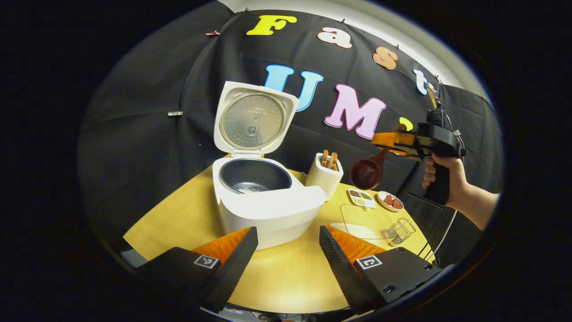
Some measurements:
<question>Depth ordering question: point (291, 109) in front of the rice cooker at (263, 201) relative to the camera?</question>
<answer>no</answer>
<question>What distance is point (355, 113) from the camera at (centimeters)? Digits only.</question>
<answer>73.2</answer>
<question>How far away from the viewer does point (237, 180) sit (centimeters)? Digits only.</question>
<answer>44.8</answer>
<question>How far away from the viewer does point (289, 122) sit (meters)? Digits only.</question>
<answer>0.464</answer>
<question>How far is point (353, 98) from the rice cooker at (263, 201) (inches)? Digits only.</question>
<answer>31.9</answer>
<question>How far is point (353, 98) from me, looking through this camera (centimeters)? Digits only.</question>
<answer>69.4</answer>
